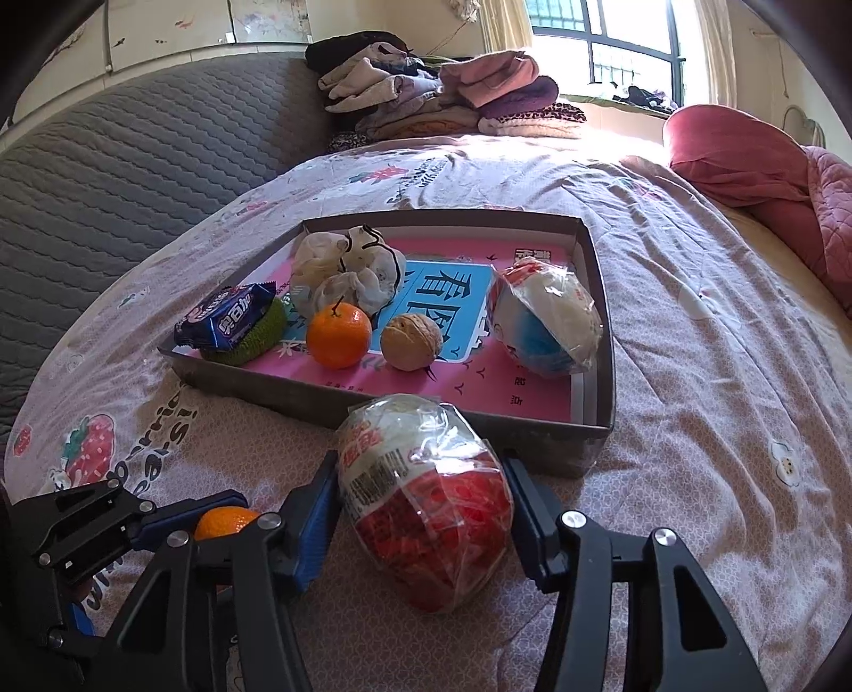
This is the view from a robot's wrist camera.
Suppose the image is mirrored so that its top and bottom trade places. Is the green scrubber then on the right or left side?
Left
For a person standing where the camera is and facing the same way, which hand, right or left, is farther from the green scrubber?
Right
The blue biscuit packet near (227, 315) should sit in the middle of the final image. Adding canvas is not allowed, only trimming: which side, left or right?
Right
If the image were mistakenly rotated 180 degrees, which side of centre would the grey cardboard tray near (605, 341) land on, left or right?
Left
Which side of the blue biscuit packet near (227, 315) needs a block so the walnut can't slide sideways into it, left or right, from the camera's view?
Right
